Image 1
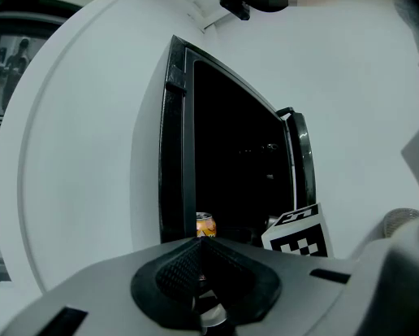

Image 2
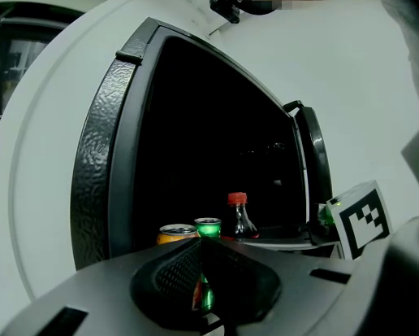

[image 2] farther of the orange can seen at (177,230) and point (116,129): the orange can seen at (177,230)
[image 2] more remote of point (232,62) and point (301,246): point (232,62)
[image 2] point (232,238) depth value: 15.5 centimetres
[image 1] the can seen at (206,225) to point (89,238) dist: 36.2 centimetres
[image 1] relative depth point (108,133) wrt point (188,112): 20.5 centimetres
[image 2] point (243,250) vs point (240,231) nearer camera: point (243,250)
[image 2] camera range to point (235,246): 8.0 centimetres
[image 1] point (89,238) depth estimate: 22.9 centimetres
